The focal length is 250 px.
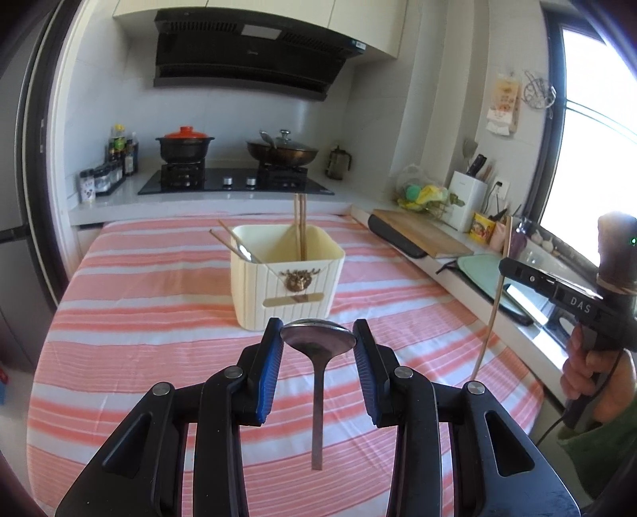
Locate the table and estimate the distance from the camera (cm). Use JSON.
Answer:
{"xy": [159, 338], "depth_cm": 30.1}

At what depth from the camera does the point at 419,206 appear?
95.7 cm

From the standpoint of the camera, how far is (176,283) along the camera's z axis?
0.41 metres

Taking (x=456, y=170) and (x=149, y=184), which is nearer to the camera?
(x=149, y=184)

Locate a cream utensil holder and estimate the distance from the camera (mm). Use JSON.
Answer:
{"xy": [288, 275], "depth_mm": 330}

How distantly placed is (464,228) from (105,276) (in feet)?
4.06

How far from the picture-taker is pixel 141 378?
236mm

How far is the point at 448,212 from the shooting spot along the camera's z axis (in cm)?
96.8

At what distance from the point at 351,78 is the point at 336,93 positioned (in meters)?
0.15

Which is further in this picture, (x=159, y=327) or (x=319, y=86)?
(x=319, y=86)

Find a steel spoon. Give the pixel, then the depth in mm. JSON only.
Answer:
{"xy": [317, 342], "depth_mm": 112}

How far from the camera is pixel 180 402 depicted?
6.3 cm

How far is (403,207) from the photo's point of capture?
1.03m

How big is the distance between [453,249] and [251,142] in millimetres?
839

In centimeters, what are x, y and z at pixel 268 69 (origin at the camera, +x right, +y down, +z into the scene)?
(-22.3, -89.9, 86.6)

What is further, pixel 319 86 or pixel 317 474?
pixel 319 86

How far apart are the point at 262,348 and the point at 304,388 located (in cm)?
24.4

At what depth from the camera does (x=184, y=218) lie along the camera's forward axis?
2.150 feet

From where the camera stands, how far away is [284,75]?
0.92 meters

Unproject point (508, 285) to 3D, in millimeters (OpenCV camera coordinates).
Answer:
(501, 58, 496)
